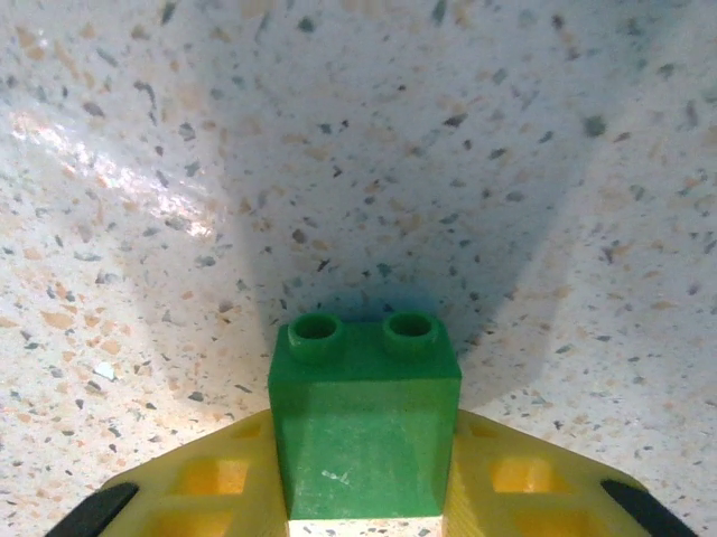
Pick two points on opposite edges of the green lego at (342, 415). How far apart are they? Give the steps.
True span ≈ 3.1 cm
Edges: (274, 416), (456, 414)
Span in pixels = √((456 − 274)² + (416 − 414)²) = 182 px
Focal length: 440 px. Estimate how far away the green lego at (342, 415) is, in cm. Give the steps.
Depth = focal length × true span / span in pixels = 440 × 3.1 / 182 = 7.5 cm
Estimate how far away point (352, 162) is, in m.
0.071
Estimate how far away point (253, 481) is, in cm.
6.5
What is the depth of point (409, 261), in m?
0.080
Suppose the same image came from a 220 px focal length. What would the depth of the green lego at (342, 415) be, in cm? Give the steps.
Depth = focal length × true span / span in pixels = 220 × 3.1 / 182 = 3.7 cm
